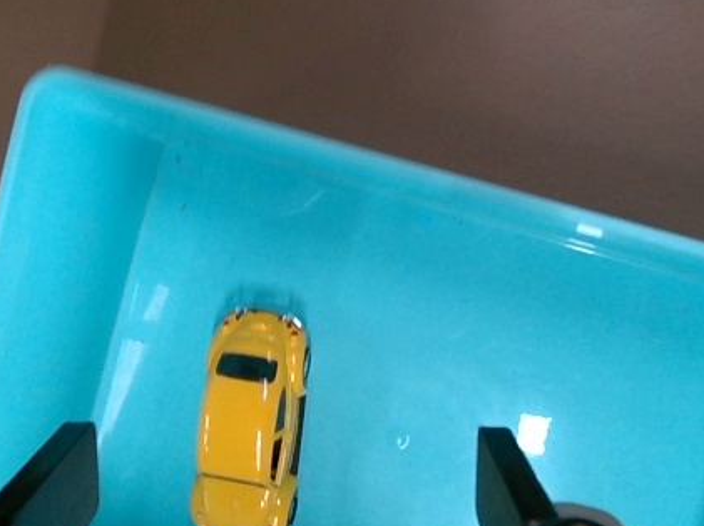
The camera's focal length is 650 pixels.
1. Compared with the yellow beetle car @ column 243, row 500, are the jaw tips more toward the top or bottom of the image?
The jaw tips are nearer the top of the image than the yellow beetle car @ column 243, row 500.
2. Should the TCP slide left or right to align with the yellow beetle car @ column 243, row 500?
Left, judging by the image.
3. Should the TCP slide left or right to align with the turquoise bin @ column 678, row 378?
Right, judging by the image.
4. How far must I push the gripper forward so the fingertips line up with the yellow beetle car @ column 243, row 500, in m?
The yellow beetle car @ column 243, row 500: 0.118 m.
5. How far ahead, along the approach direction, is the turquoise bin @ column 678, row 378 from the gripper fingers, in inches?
Around 4.6 in to go.
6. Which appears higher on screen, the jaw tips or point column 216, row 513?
In the photo, the jaw tips appear higher than point column 216, row 513.
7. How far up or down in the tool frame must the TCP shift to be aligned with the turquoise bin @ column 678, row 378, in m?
For the arm to point straight at the turquoise bin @ column 678, row 378, its up/down shift in the gripper's own frame is 0.031 m down.
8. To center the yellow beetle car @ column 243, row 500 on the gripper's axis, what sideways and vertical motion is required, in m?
Go 0.030 m to the left and 0.087 m down.
